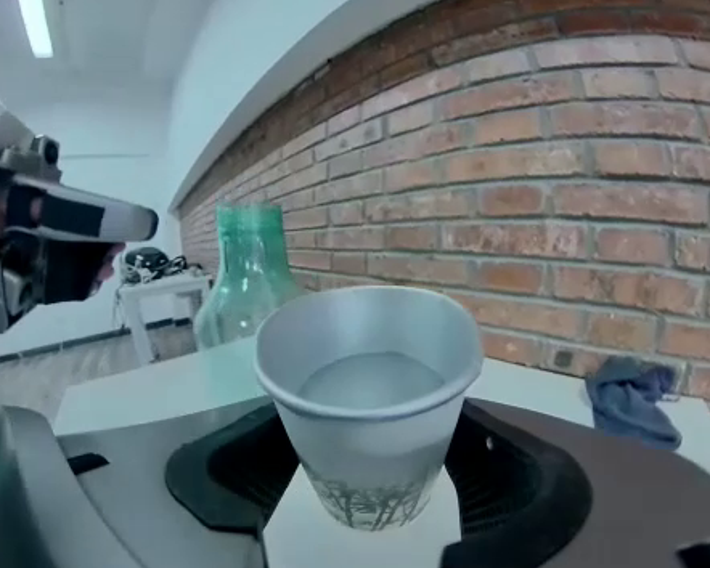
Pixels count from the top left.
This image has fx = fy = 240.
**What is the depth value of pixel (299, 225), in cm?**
about 69.0 cm

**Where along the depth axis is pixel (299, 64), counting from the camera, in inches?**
about 18.5 in

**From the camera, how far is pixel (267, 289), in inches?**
about 7.9 in

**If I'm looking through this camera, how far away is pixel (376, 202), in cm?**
about 48.3 cm

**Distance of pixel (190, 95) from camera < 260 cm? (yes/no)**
yes

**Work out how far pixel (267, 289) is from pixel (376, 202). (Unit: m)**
about 0.352 m

